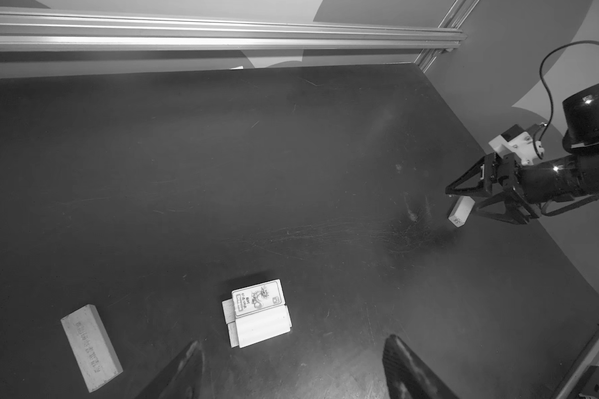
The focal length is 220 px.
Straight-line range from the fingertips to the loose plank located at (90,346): 250 millimeters.
